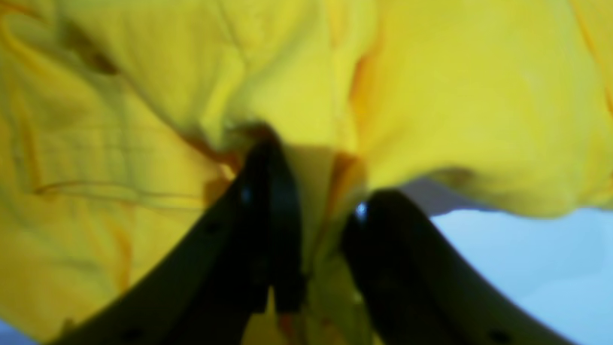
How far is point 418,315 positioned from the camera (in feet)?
0.223

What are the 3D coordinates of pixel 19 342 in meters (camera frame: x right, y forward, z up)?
(-0.133, 0.189, -0.079)

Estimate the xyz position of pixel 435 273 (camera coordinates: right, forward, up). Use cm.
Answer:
(2.2, 6.8, -1.7)

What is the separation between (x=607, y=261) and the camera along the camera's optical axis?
0.155 meters

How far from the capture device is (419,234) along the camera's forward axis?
3.09 inches

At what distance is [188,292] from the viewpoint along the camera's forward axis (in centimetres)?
6.5

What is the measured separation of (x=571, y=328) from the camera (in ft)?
0.520

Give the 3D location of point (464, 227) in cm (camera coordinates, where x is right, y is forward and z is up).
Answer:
(6.2, 16.0, -2.2)

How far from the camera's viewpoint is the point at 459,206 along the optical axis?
0.520ft

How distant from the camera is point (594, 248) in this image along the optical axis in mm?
155

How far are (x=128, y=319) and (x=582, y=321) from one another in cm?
17.1

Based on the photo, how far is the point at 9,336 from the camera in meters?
0.189

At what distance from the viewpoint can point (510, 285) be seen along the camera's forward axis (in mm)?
159
